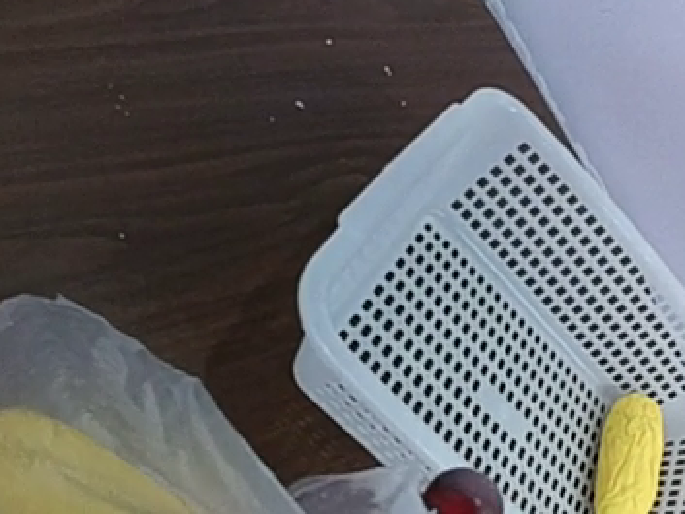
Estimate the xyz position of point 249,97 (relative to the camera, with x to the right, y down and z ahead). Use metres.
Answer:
(-0.068, -0.114, 0.457)

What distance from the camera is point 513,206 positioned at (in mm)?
470

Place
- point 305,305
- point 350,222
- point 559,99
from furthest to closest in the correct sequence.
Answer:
point 559,99
point 350,222
point 305,305

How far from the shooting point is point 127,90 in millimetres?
407

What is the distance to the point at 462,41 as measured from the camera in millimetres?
645

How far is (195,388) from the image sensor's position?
13.03 inches

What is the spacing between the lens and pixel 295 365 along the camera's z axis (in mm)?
364

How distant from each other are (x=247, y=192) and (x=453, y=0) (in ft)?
1.286

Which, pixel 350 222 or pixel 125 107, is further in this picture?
pixel 125 107

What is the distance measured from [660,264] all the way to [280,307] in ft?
0.932

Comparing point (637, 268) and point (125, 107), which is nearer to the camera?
point (125, 107)

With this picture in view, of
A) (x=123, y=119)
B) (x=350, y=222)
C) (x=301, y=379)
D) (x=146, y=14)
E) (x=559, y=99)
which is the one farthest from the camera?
(x=559, y=99)

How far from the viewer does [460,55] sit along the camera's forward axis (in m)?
0.629

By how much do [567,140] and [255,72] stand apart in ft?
1.200

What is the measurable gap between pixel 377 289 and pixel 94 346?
190mm

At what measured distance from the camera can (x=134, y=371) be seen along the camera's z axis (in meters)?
0.324

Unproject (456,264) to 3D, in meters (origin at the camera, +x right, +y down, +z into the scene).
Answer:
(0.085, 0.006, 0.480)

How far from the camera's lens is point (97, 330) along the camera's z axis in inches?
12.88

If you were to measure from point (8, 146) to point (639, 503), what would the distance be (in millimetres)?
484

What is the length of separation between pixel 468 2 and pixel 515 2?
0.091 m

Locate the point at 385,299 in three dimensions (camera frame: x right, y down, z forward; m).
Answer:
(0.028, 0.028, 0.431)

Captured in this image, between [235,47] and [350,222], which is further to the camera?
[235,47]

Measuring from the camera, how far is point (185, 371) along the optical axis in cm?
34.2
